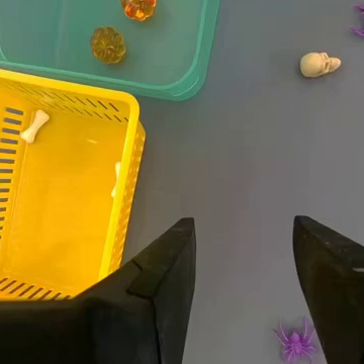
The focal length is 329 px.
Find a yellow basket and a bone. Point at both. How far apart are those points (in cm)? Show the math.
Yellow basket: pixel (31, 192), depth ≈ 24.0 cm
Bone: pixel (35, 124), depth ≈ 23.2 cm
Offset across the image ≈ 4.9 cm
Depth offset = 24.0 − 23.2 = 0.8 cm
Straight-line distance = √(offset across the image² + depth offset²) = √(4.9² + 0.8²) = 5.0 cm
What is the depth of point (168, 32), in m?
0.228
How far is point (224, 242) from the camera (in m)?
0.226
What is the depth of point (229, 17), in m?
0.223
